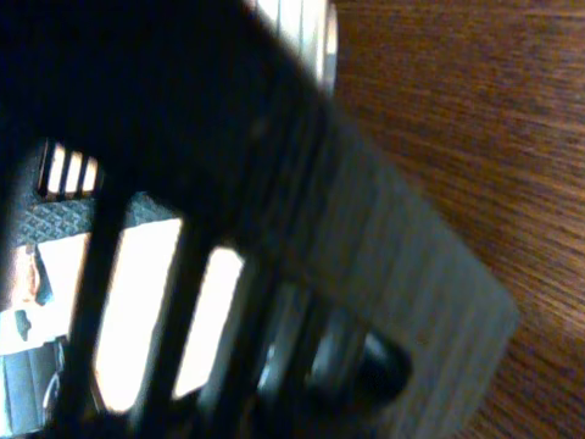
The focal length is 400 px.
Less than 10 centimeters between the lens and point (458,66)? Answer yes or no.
Yes.
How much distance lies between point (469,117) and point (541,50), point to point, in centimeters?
1.4 centimeters.
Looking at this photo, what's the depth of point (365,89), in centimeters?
9.1 centimeters.
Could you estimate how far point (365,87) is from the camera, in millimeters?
91 millimeters.
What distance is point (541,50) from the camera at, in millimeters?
64 millimeters.
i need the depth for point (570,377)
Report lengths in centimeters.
6.4 centimeters.
